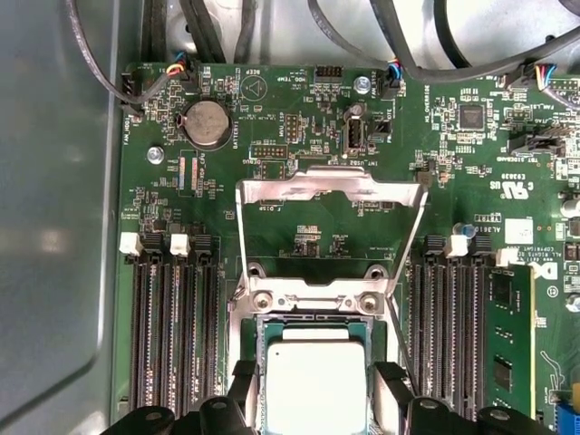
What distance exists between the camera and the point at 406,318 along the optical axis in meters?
0.161

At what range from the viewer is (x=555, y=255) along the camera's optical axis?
0.165 meters

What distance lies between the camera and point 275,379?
0.152 meters

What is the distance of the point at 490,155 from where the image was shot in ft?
0.547

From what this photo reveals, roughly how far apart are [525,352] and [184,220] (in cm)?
14.8

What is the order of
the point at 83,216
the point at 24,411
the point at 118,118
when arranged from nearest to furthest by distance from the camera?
1. the point at 24,411
2. the point at 83,216
3. the point at 118,118

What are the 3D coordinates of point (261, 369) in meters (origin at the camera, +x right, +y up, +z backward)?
(-0.012, -0.064, -0.155)

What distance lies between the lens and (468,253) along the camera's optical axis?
153 millimetres

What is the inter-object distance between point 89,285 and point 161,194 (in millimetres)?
49

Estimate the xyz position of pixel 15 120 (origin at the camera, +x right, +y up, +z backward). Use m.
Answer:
(-0.081, 0.030, -0.104)

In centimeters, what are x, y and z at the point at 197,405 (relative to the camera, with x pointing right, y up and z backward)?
(-4.0, -8.0, -15.5)

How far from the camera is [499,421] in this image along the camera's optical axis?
95 millimetres

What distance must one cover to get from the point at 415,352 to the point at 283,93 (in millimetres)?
133

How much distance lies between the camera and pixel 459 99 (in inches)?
6.61

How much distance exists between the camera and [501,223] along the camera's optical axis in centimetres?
16.6

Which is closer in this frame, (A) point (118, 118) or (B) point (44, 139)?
(B) point (44, 139)

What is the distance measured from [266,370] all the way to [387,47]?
16.6 cm

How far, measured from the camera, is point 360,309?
0.513 feet

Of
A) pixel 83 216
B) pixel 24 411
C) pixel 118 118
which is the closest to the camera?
pixel 24 411

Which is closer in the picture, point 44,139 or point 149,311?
point 44,139

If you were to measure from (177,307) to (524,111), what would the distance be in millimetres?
185

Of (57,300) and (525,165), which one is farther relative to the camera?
(525,165)

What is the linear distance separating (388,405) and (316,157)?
0.105 meters
